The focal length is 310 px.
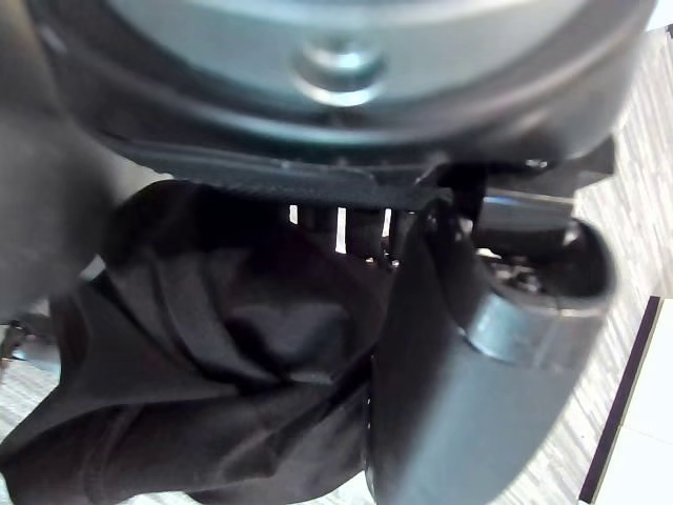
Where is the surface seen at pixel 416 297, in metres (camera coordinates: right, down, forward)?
(0.013, 0.005, 0.059)

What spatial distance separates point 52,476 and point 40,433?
1.0 cm

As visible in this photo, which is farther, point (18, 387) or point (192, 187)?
point (18, 387)

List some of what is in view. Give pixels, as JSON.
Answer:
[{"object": "black garment", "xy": [210, 357]}]

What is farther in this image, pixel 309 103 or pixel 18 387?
pixel 18 387

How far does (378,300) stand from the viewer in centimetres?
9.1

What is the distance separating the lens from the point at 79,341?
3.12 inches

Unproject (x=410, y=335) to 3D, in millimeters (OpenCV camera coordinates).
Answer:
(12, 13, 62)

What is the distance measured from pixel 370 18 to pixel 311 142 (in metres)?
0.02

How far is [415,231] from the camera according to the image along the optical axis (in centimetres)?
6.2

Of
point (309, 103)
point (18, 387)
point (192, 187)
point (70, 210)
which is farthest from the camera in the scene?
point (18, 387)

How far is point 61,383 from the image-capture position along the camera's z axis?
7.6 cm

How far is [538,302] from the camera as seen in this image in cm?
4.4

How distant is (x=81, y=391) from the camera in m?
0.07

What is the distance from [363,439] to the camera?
0.09 m

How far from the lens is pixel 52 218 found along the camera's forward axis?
0.10 meters

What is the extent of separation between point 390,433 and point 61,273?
0.405 ft

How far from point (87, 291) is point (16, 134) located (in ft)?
0.19
